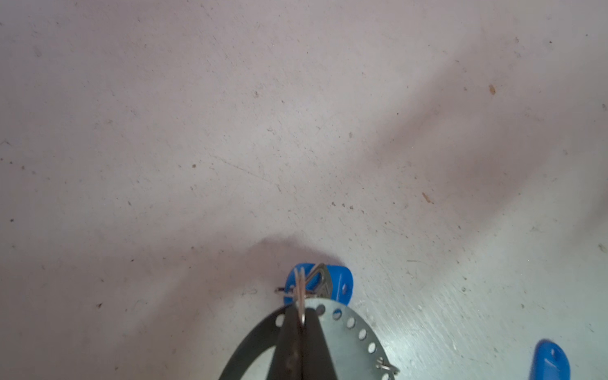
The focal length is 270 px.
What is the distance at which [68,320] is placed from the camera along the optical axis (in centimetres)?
12.0

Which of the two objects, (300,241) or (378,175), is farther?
(378,175)

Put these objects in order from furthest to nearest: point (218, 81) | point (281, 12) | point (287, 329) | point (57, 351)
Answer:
point (281, 12), point (218, 81), point (57, 351), point (287, 329)

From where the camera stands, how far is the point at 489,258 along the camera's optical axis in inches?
7.21

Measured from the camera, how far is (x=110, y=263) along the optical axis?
12.7 cm

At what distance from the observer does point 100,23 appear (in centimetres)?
14.4

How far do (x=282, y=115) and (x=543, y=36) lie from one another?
0.259 meters

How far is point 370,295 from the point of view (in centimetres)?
15.7

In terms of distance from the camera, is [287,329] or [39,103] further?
[39,103]

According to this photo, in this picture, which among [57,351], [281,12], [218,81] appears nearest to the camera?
[57,351]

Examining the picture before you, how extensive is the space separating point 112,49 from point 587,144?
353mm

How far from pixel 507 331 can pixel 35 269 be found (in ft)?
0.827

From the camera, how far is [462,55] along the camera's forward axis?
21.3cm

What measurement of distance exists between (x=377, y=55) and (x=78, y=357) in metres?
0.226

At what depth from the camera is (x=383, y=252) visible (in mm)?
164

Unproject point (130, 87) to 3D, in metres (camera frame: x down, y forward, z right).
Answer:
(-0.052, 0.143, -0.094)

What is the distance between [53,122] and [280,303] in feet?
0.461

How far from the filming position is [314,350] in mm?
76

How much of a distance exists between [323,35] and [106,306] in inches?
7.39

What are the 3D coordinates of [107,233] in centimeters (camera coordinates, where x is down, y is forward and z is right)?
(1.9, 12.9, -9.2)

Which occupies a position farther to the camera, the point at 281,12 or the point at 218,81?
the point at 281,12

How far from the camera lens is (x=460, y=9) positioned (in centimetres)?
22.3

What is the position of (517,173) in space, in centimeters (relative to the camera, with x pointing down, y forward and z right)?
(-1.2, 20.3, 15.6)
